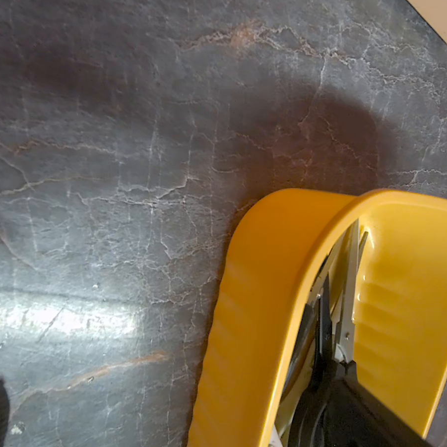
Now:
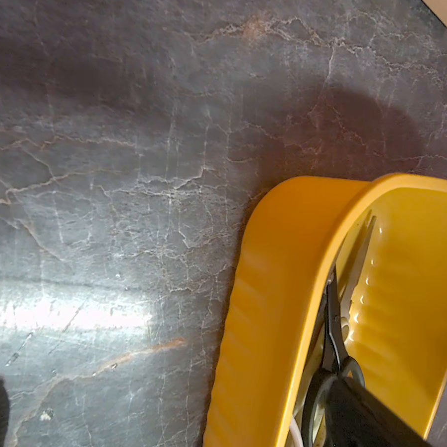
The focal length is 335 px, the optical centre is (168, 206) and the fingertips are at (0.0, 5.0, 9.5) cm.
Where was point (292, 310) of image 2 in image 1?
[273, 324]
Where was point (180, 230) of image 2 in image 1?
[162, 241]
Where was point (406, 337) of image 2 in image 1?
[399, 354]
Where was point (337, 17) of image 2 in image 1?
[329, 27]
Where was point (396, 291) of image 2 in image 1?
[388, 308]
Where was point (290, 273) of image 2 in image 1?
[273, 287]
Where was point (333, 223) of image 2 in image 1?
[318, 236]
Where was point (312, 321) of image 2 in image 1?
[292, 340]
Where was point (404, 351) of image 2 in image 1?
[397, 368]
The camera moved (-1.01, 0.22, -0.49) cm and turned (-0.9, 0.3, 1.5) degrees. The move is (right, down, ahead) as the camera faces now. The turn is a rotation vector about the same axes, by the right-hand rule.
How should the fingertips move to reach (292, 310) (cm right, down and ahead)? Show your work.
In image 1: (273, 324)
Lens distortion: small
With the camera's turn undone = (273, 324) rotated by (0.9, -0.3, -1.5) degrees = (273, 315)
Parallax in x = 273 - 292 = -19 px
Pixels from centre = 273 - 168 = 105 px
Depth = (focal length * move right - pixels from centre * move ahead) / parallax = (335 * (-1.01) - 105 * (-0.49)) / (-19) = (-338.35 - (-51.45)) / (-19) = -286.9 / (-19) = 15.1 cm
Right of the camera ~ 5.6 cm
Down from the camera ~ 4.4 cm
Offset = (right, down, depth) - fingertips = (5.6, 4.4, 15.1) - (0.0, 5.0, 9.5) = (5.6, -0.6, 5.6) cm
Between the fingers? no
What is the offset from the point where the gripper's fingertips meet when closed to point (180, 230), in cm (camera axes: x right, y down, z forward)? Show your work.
In image 1: (162, 241)
Lens distortion: small
With the camera's turn undone = (162, 241) rotated by (0.9, -0.3, -1.5) degrees = (161, 236)
Parallax in x = 161 - 180 = -19 px
Pixels from centre = 161 - 168 = -7 px
Depth = (focal length * move right - pixels from centre * move ahead) / parallax = (335 * (-1.01) - (-7) * (-0.49)) / (-19) = (-338.35 - 3.43) / (-19) = -341.78 / (-19) = 18.0 cm
Right of the camera = (x - centre x) * depth / focal length = (180 - 168) * 18.0 / 335 = 0.6 cm
Down from the camera = (y - centre y) * depth / focal length = (230 - 206) * 18.0 / 335 = 1.3 cm
Offset = (right, down, depth) - fingertips = (0.6, 1.3, 18.0) - (0.0, 5.0, 9.5) = (0.6, -3.7, 8.5) cm
Between the fingers? no
